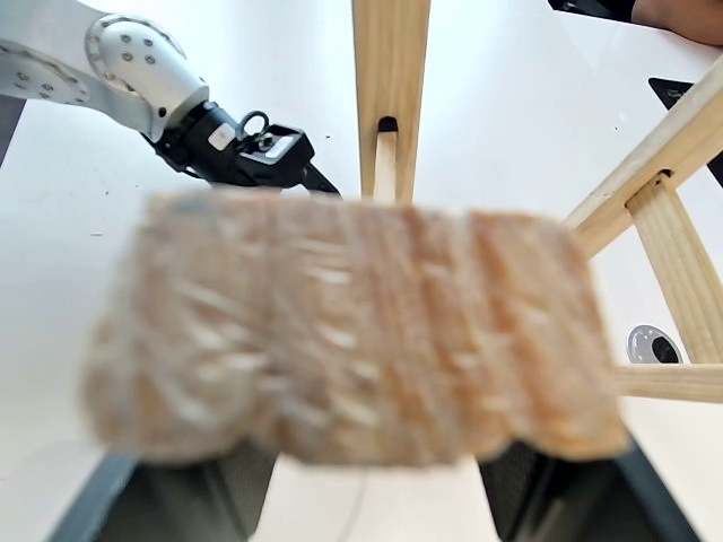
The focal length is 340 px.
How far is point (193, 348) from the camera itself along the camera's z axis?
0.049 meters

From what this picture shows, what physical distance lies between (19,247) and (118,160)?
0.336 feet

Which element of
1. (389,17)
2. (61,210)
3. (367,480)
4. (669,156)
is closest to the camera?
(389,17)

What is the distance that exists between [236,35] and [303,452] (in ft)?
1.588

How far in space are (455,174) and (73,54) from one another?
0.300m

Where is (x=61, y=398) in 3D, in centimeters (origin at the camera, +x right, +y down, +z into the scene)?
(-19.7, 7.1, 22.0)

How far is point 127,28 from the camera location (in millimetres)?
204

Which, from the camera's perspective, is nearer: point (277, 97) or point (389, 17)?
point (389, 17)

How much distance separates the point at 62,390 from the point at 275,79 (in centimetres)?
34.1

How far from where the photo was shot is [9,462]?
0.201m

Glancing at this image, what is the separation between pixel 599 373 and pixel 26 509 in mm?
296

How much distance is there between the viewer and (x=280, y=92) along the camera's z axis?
1.190ft

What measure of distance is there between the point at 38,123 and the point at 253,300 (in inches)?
16.01

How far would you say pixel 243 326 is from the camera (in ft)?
0.163

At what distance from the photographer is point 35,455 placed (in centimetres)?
20.5

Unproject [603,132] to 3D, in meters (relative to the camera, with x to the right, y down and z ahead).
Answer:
(0.276, -0.181, 0.399)

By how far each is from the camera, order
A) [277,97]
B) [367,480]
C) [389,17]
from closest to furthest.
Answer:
[389,17], [367,480], [277,97]

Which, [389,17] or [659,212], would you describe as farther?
[659,212]

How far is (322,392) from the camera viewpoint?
0.047 metres

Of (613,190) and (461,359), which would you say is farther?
(613,190)

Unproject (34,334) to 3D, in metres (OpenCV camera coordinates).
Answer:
(-0.229, 0.033, 0.234)

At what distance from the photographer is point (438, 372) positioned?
0.163 ft

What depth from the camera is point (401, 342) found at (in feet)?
0.165
